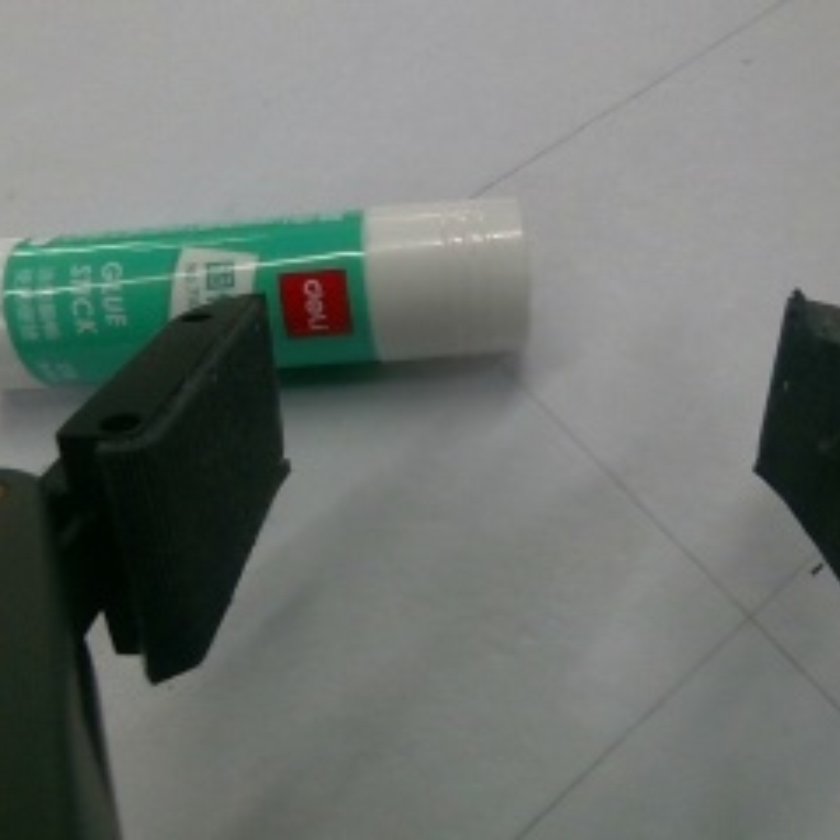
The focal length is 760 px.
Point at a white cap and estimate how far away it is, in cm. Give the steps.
Position in the image: (442, 250)
Edge pixels: (369, 284), (526, 273)
Apparent span = √((526 − 369)² + (284 − 273)²) = 157 px
Actual span ≈ 2.5 cm
Distance from the camera = focal length × actual span / apparent span = 760 × 2.5 / 157 = 12.1 cm
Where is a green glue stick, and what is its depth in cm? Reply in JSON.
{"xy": [393, 285], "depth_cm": 12.1}
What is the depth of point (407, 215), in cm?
12.6
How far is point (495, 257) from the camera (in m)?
0.123
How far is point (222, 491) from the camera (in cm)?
8.9
